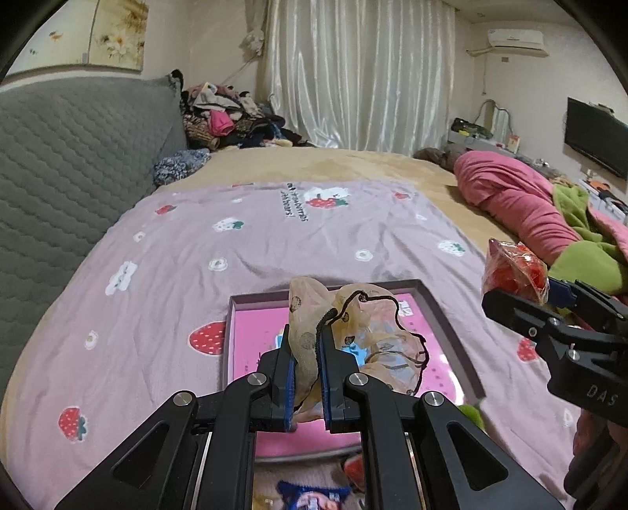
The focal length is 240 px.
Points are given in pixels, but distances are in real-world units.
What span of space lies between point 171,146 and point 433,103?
281.7 cm

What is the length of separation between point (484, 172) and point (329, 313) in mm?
908

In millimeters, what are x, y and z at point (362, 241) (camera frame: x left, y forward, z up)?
(-111, 501, 58)

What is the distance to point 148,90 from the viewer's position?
0.785 m

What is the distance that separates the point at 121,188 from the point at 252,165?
0.595m

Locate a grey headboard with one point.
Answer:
(58,176)

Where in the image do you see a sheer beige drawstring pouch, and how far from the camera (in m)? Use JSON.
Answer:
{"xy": [353, 334], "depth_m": 0.134}

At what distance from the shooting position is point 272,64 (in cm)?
168.6

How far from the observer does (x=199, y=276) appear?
0.399m

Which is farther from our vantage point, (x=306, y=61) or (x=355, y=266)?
(x=306, y=61)

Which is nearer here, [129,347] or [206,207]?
[129,347]

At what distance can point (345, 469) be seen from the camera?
17.1 cm

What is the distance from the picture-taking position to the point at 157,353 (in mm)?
278

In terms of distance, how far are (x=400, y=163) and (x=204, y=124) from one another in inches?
49.56

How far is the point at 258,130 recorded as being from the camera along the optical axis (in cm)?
153.1

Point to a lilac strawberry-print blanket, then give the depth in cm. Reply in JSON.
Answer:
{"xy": [275, 243], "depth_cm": 48.6}

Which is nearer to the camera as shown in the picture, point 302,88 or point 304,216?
point 304,216

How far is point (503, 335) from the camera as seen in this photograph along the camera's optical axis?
0.310 m

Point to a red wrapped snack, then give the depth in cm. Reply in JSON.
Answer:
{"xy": [510, 270], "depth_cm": 10.1}

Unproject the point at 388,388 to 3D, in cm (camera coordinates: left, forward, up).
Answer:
(-2.7, 7.2, -4.1)

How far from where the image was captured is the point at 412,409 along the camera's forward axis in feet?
0.217
